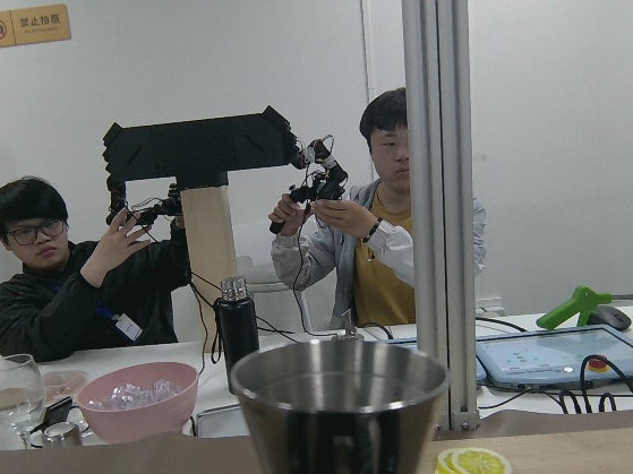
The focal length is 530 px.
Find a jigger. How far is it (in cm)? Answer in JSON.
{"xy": [338, 412], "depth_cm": 16.3}
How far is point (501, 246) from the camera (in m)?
2.506
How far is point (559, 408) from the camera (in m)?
0.818
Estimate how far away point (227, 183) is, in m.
1.254
